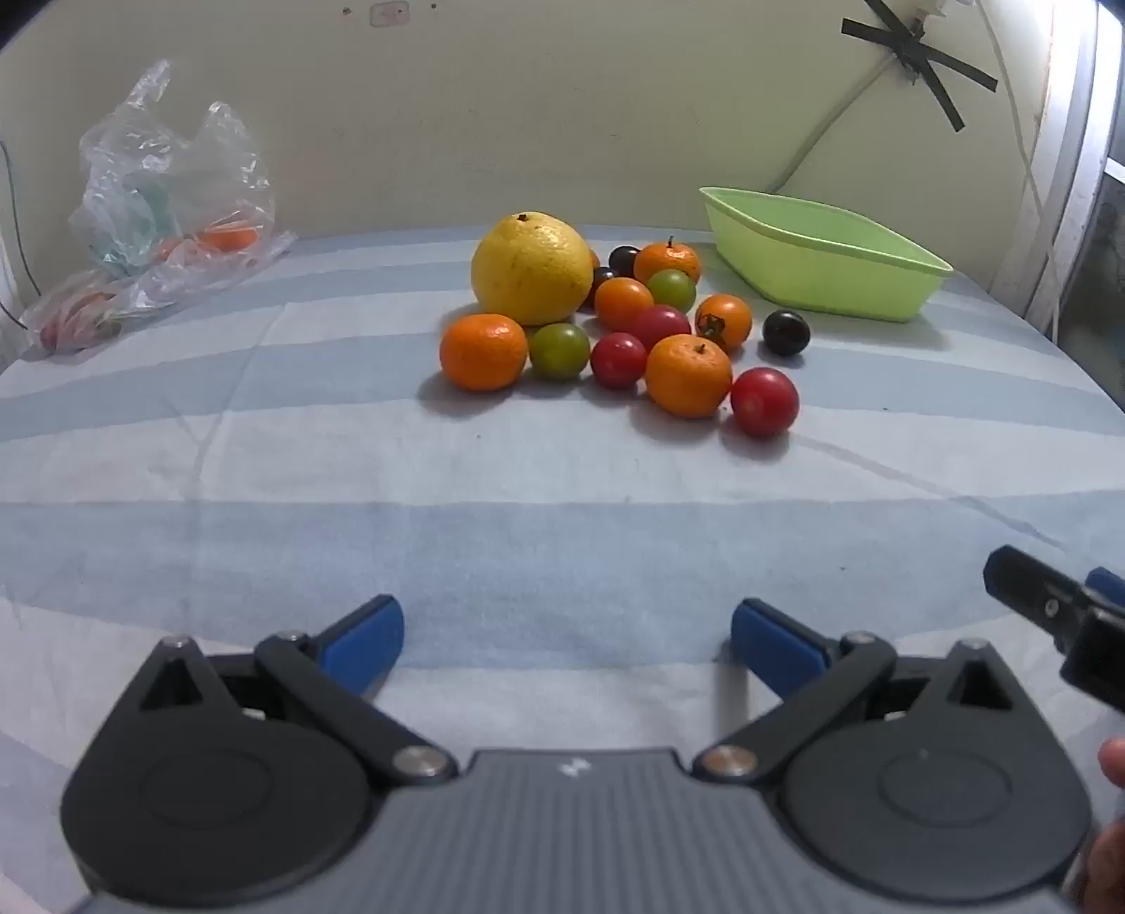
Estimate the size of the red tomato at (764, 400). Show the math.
Physical size ≈ 2.9 cm
Endpoints: (756, 367), (774, 436)
Apparent size = √((774 - 756)² + (436 - 367)²) = 71 px
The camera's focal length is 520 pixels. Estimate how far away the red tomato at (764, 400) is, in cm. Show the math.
Depth = focal length × physical size / apparent size = 520 × 2.9 / 71 = 21.2 cm
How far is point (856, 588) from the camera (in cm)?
15.8
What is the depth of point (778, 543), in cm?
17.2
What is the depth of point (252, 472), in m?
0.187
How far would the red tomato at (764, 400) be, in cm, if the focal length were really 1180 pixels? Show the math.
Depth = focal length × physical size / apparent size = 1180 × 2.9 / 71 = 48.2 cm
